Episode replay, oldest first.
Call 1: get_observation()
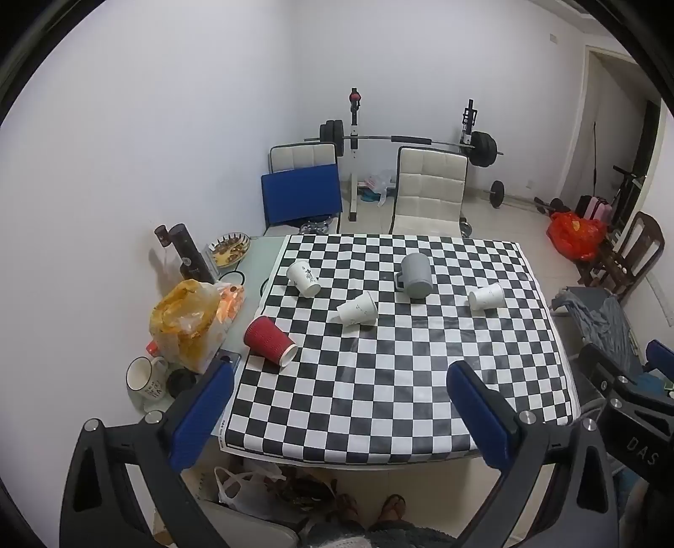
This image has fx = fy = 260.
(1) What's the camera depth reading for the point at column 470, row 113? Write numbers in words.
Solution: one hundred sixty-three centimetres
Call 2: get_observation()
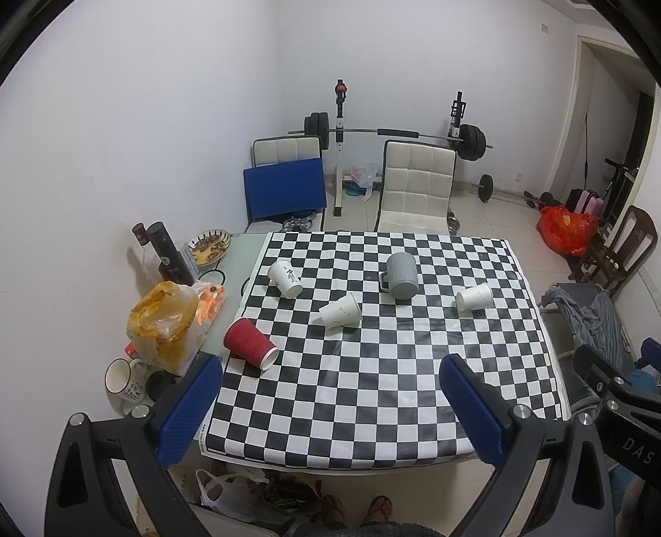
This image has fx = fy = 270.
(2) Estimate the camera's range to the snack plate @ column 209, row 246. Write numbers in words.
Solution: eighty-seven centimetres
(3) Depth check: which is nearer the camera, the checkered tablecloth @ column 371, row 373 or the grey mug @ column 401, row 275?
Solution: the checkered tablecloth
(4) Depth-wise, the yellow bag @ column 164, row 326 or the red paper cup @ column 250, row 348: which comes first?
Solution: the yellow bag
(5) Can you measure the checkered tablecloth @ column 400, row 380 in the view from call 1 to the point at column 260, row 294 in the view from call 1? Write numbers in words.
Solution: forty-seven centimetres
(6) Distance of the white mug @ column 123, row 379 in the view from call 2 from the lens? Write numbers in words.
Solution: forty-six centimetres
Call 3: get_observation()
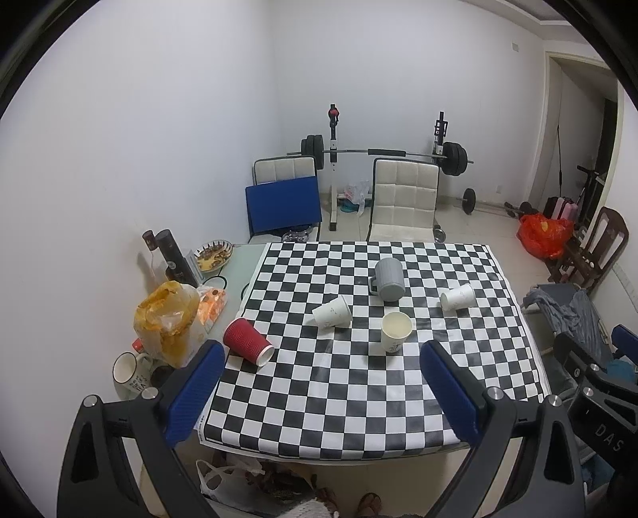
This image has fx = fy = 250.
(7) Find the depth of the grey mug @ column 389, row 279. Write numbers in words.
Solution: sixty-six centimetres
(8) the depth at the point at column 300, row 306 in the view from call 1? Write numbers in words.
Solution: seventy-two centimetres
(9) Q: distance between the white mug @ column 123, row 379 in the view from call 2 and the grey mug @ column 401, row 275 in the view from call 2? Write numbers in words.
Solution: seventy-seven centimetres
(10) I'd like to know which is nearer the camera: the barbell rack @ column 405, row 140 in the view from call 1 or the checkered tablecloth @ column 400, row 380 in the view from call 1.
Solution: the checkered tablecloth
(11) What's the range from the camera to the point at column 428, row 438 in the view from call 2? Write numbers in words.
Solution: forty-four centimetres
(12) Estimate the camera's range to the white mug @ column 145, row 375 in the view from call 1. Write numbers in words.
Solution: fifty centimetres
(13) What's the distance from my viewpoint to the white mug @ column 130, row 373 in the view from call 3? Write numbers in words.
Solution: forty-seven centimetres
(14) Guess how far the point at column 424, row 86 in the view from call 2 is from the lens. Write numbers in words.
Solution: one hundred eighty-seven centimetres
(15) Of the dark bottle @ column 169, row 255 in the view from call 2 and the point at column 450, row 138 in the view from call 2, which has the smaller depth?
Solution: the dark bottle @ column 169, row 255 in the view from call 2
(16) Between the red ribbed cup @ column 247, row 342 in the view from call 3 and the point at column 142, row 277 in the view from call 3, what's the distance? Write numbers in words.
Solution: forty-one centimetres
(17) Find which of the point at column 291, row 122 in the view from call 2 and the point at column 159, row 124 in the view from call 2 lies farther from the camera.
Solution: the point at column 291, row 122 in the view from call 2
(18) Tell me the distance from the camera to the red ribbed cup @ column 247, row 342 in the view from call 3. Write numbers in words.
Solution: fifty-five centimetres
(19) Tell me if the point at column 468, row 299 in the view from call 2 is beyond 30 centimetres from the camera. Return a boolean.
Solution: true
